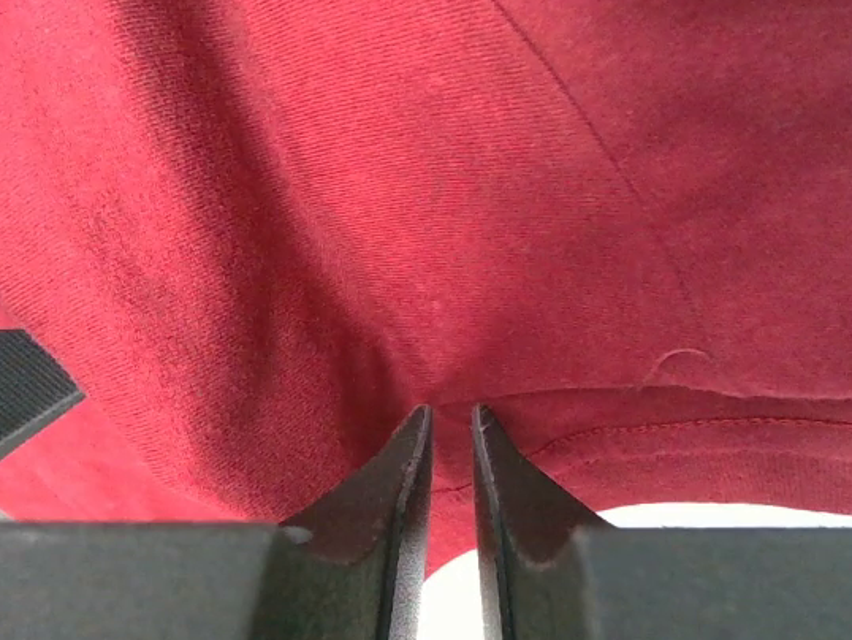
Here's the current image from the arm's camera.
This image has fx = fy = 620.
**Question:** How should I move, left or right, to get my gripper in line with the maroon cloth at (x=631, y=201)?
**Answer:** right

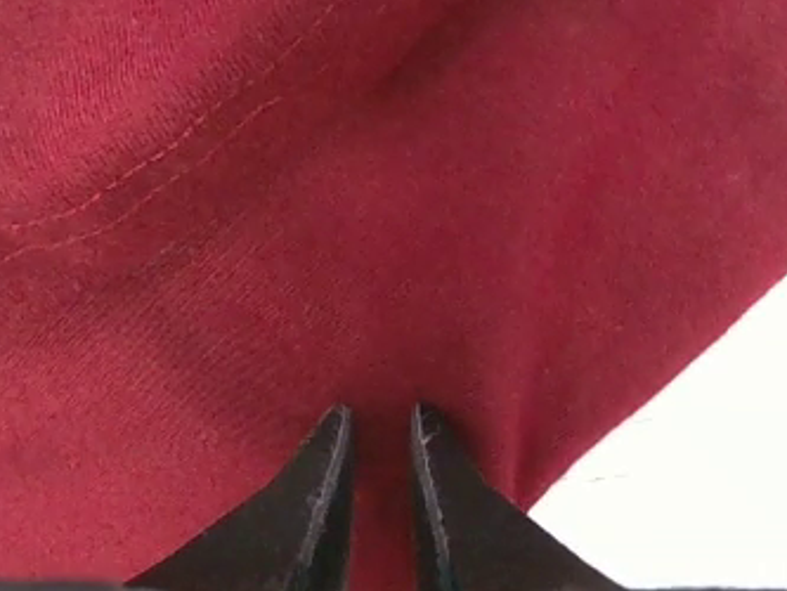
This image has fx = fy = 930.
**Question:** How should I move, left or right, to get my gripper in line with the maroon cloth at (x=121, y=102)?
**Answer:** left

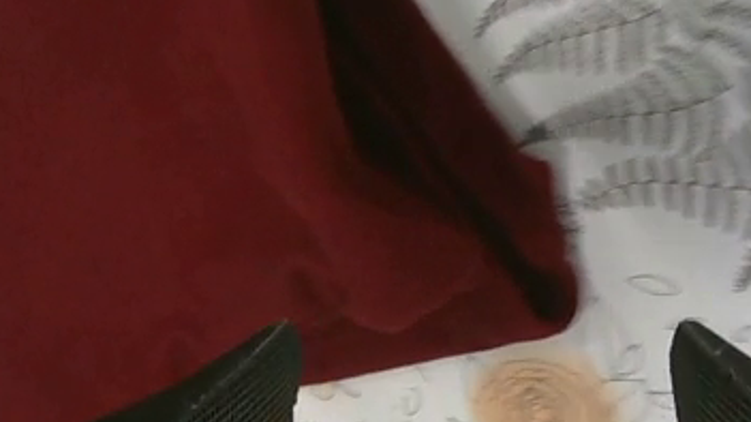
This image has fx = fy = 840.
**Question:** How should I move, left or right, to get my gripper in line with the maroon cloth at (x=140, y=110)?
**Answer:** left

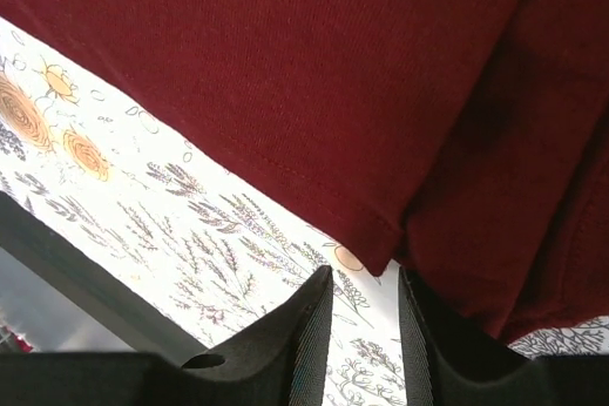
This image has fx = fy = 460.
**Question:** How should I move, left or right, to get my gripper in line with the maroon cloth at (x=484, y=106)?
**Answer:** right

